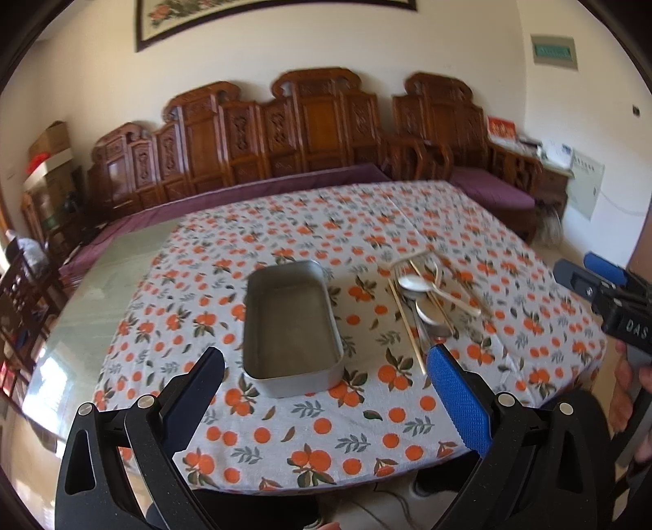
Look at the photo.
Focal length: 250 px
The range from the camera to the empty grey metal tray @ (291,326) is 0.38 meters.
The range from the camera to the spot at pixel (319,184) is 1.18 meters.
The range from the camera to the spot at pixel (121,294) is 0.48 meters.
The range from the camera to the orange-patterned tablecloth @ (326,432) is 0.25 meters.
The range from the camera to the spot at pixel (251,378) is 0.26 meters.
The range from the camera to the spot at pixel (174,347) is 0.36 meters.
